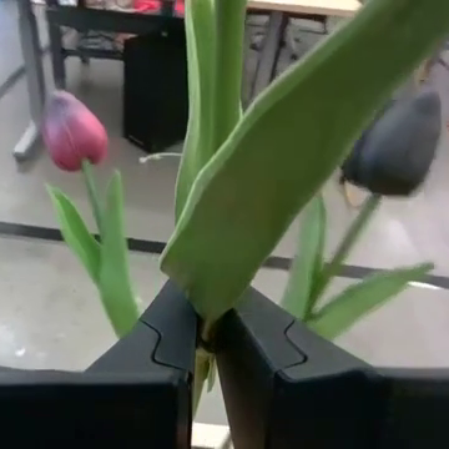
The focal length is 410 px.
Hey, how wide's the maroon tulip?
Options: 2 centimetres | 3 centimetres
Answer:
3 centimetres
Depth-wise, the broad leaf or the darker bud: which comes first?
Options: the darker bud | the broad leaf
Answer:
the broad leaf
